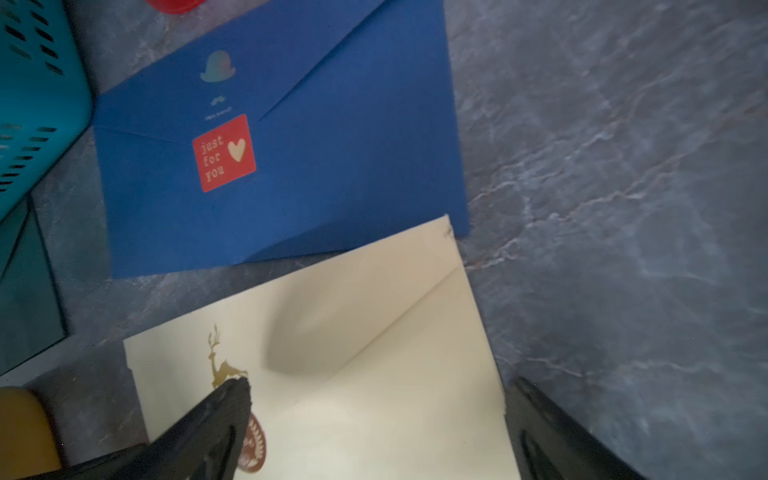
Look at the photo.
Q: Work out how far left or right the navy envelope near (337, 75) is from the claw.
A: left: 1.8 cm
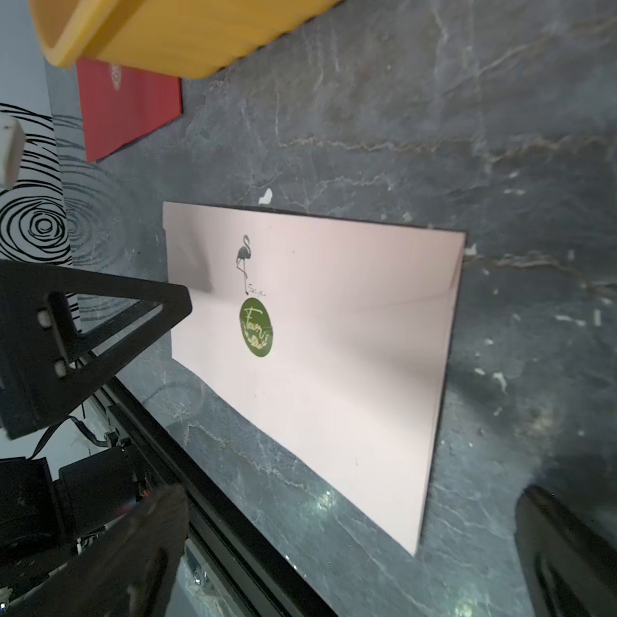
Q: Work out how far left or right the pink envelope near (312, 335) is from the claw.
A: left: 1.8 cm
